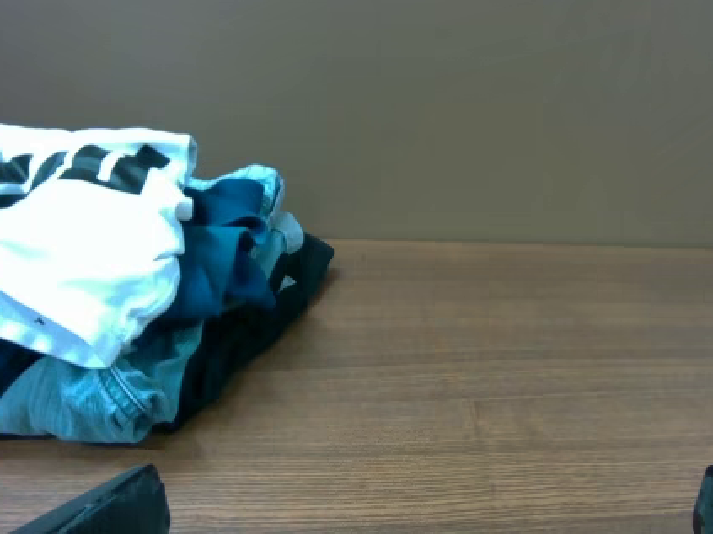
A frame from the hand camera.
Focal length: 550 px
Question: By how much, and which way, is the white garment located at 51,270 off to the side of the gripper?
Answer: left by 20.3 centimetres

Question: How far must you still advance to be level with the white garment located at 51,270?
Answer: approximately 19.3 centimetres

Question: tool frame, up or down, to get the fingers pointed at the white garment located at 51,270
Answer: down

